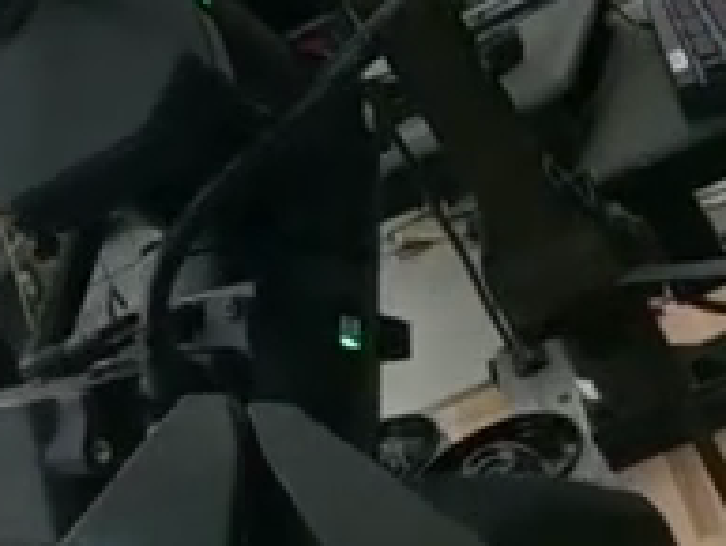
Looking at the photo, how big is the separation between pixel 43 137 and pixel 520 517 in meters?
0.117

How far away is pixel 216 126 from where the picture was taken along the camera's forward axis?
0.252 meters

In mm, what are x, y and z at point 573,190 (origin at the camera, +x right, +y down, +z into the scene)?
(108, -45, 683)

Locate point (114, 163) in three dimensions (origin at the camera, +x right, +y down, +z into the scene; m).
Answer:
(-0.050, -0.022, 0.241)

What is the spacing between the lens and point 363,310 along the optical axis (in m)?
0.303

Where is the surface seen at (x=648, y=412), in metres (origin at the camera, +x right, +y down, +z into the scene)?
(0.155, 0.078, 0.729)

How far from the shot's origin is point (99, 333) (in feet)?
0.921

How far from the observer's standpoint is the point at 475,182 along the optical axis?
0.667 metres

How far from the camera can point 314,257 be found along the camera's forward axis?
296 millimetres

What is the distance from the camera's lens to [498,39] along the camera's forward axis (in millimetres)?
1247

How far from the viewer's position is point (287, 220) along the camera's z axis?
29.4cm

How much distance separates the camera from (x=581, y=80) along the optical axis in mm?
1181

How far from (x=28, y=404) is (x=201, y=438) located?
0.511 ft

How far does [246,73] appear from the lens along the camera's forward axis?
0.258 meters
